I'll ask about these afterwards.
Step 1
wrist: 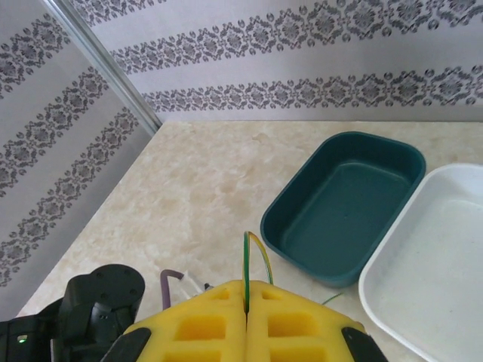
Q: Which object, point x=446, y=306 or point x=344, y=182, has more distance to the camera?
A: point x=344, y=182
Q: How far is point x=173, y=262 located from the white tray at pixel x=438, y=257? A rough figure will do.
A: 0.42 metres
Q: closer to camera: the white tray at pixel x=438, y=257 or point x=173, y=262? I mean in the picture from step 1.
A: the white tray at pixel x=438, y=257
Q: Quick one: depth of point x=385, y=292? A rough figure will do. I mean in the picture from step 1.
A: 0.38 metres
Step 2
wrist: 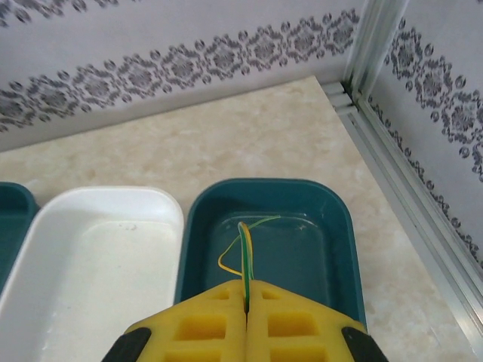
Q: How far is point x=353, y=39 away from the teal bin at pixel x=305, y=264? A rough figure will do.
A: 0.34 metres
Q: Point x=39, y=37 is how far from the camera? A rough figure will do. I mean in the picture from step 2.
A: 0.33 metres
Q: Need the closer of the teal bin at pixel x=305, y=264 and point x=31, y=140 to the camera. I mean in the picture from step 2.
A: the teal bin at pixel x=305, y=264
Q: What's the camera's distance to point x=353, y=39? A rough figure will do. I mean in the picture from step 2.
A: 0.45 metres
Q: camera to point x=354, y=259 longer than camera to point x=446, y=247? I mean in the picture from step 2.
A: no
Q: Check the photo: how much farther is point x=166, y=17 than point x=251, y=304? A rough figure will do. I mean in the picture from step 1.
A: 0.52 metres
